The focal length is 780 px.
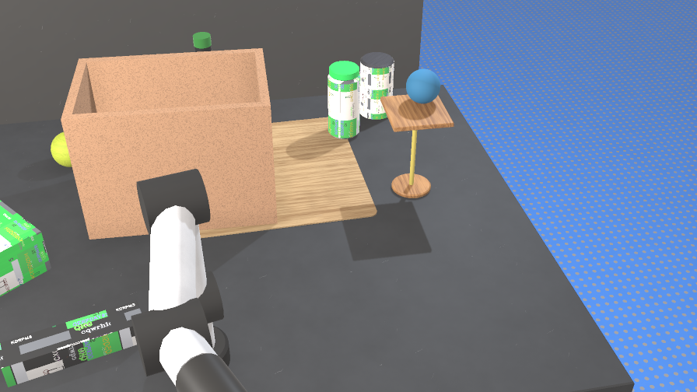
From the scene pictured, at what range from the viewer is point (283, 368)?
1.032 m

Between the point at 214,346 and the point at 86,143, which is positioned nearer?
the point at 214,346

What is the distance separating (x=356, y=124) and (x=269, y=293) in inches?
18.03

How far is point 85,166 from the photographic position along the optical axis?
116.7cm

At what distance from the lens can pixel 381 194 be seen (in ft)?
4.448

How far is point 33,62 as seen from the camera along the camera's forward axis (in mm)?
1705

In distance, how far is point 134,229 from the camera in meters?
1.247

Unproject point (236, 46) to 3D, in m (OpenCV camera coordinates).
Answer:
(-0.254, -0.341, 1.777)

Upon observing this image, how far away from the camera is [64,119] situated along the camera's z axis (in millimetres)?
1118

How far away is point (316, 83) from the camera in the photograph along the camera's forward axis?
187.3 cm

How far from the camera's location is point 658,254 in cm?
223.6

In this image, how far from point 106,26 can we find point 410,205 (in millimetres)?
821

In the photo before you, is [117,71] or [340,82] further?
[340,82]

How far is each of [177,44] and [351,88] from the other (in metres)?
0.519

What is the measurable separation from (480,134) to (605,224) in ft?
1.965

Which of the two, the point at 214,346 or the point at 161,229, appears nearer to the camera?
the point at 161,229

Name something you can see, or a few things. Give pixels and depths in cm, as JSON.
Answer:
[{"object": "ball", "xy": [423, 86], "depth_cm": 125.8}, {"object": "can", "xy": [375, 84], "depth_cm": 150.9}, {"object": "jar", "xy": [344, 99], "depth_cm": 144.2}, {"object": "box", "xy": [68, 344], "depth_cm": 101.4}]

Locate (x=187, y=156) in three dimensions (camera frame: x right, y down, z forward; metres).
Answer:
(-0.244, -0.060, 1.184)
